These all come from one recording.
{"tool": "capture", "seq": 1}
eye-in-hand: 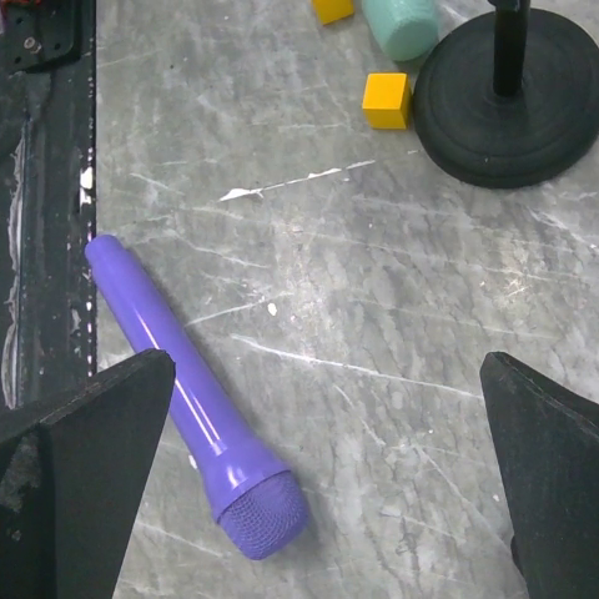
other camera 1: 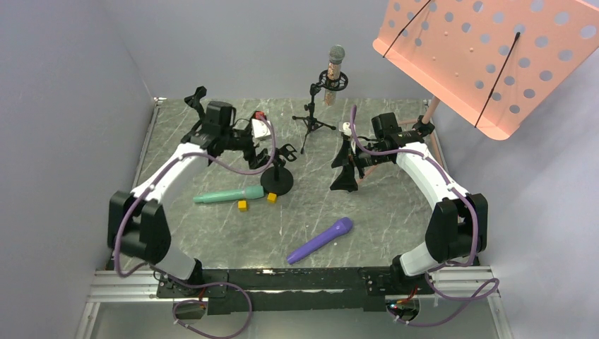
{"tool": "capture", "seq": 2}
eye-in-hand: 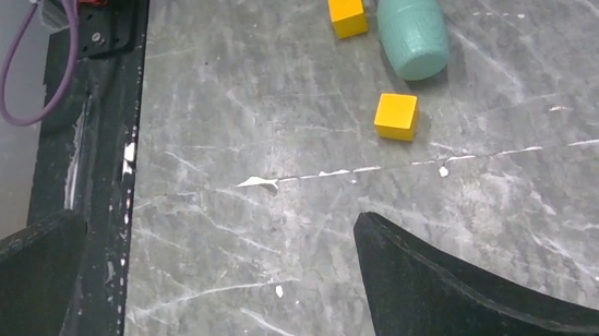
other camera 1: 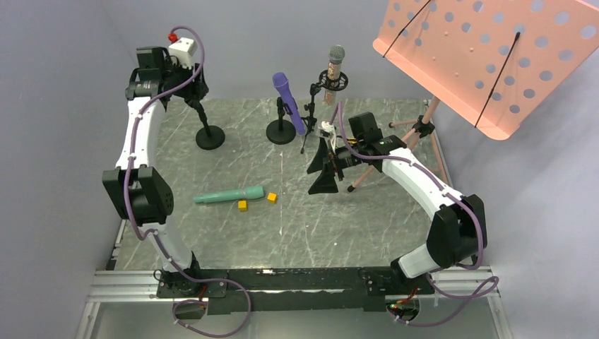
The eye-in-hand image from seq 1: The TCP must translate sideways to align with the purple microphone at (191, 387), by 0.083 metres left.
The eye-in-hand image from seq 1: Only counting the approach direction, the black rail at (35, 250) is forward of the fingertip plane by 0.208 metres.
